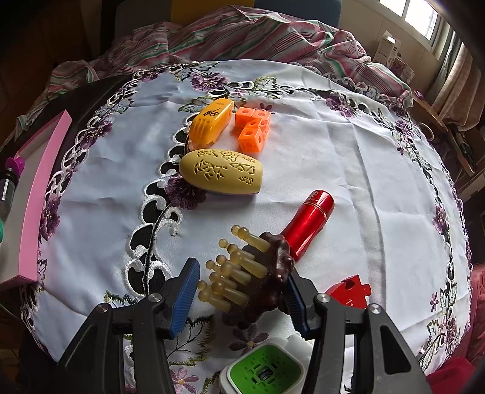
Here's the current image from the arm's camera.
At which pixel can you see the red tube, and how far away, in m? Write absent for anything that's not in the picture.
(308, 223), 0.138 m
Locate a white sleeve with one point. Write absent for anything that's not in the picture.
absent
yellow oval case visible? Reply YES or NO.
YES
